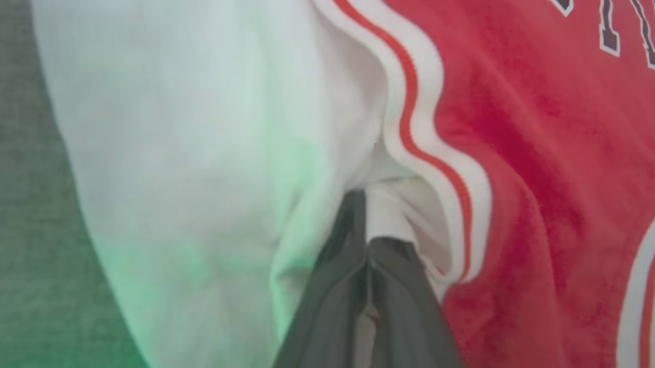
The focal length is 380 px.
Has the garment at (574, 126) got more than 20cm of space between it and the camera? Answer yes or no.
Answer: No.
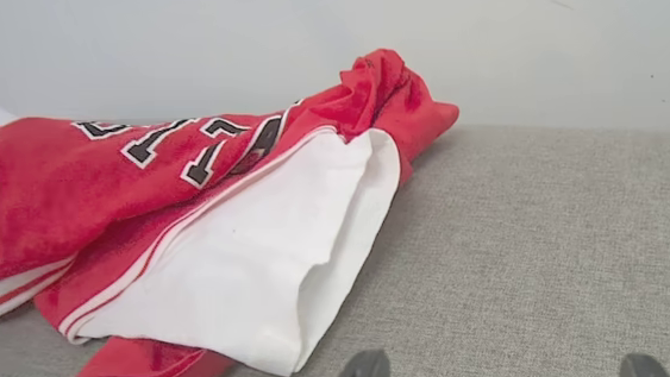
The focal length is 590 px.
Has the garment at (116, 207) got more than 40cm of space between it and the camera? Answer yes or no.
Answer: No.
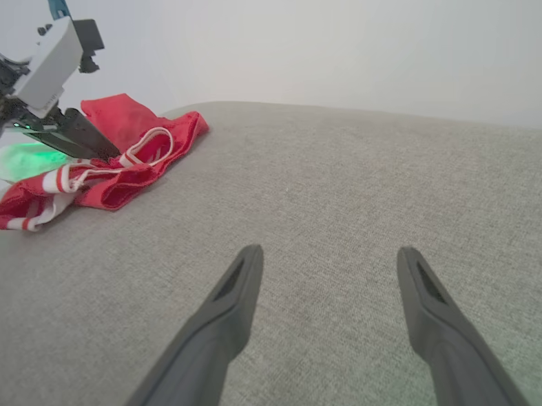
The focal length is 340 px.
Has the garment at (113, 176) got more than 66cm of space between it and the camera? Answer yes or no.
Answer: No.
